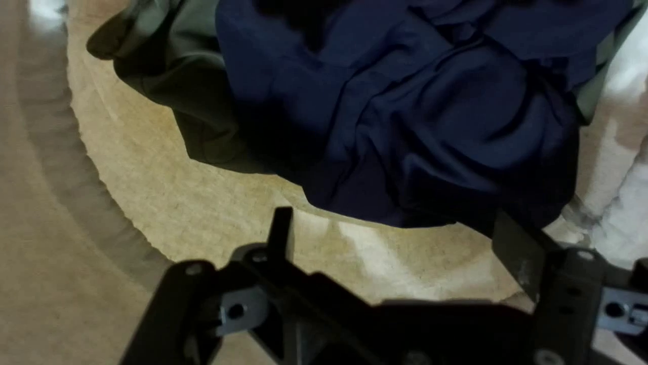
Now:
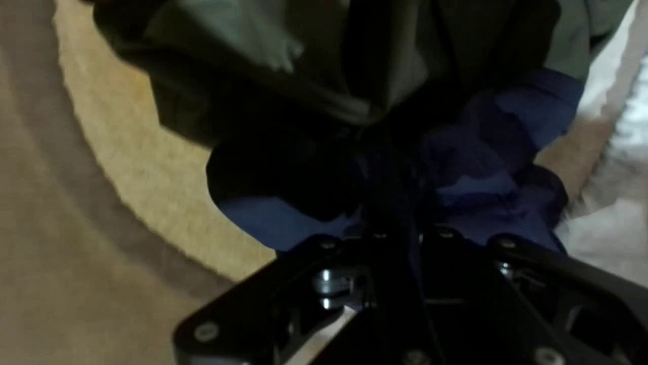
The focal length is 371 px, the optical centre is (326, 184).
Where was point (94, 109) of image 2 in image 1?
[128, 153]
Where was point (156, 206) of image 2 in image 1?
[192, 237]
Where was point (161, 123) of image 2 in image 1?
[189, 155]
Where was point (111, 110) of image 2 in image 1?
[143, 151]
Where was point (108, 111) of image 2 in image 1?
[140, 152]
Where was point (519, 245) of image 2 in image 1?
on the gripper
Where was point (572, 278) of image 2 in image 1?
on the gripper
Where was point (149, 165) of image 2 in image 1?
[182, 197]
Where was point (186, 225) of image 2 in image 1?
[221, 251]
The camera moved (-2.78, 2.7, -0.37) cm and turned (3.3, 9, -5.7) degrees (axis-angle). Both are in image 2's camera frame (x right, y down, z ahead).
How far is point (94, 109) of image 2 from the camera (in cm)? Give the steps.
Match in image 1: (128, 153)
Lens distortion: small
Without the rotation = (128, 153) rotated by (-3.3, -9, 5.7) degrees = (50, 148)
Shift in x = 50 - 94 = -44 px
Pixels from centre = 50 - 326 = -276 px
Depth = (focal length * move right - pixels from centre * move ahead) / shift = (371 * (-2.78) - (-276) * (-0.37)) / (-44) = (-1031.38 - 102.12) / (-44) = -1133.5 / (-44) = 25.8 cm
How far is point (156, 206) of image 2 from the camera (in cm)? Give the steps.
Match in image 1: (192, 237)
Lens distortion: small
Without the rotation = (192, 237) rotated by (-3.3, -9, 5.7) degrees = (114, 246)
Shift in x = 114 - 156 = -42 px
Pixels from centre = 114 - 326 = -212 px
Depth = (focal length * move right - pixels from centre * move ahead) / shift = (371 * (-2.78) - (-212) * (-0.37)) / (-42) = (-1031.38 - 78.44) / (-42) = -1109.82 / (-42) = 26.4 cm
